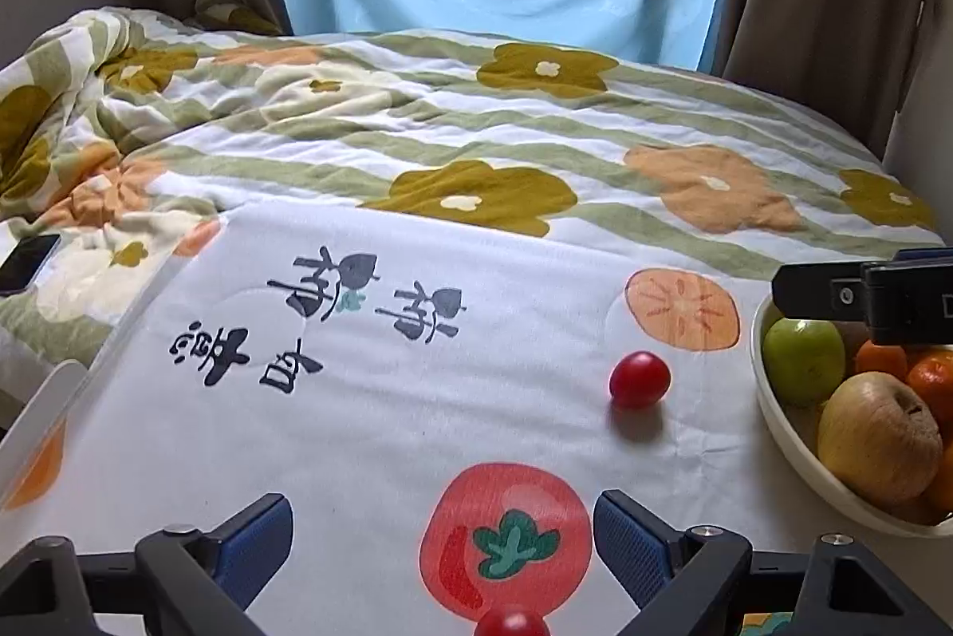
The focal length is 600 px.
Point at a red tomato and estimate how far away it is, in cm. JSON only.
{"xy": [641, 377], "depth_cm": 30.4}
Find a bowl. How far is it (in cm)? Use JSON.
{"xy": [849, 503], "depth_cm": 23.6}
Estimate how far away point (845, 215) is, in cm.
80.5
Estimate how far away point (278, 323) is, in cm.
35.5
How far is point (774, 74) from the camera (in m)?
1.191
